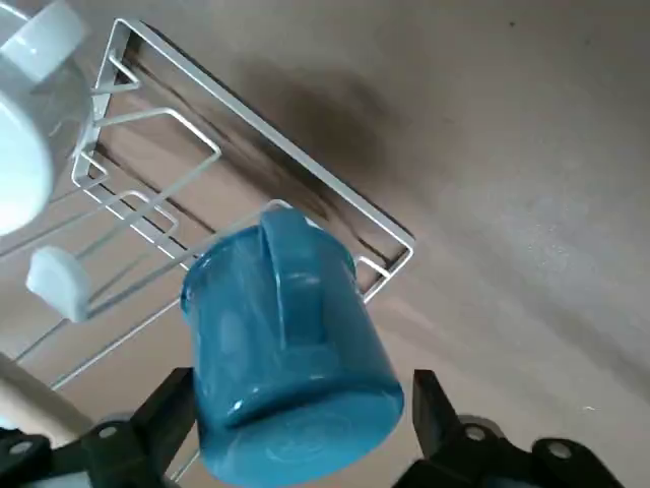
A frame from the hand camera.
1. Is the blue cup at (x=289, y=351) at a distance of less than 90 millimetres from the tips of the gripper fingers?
yes
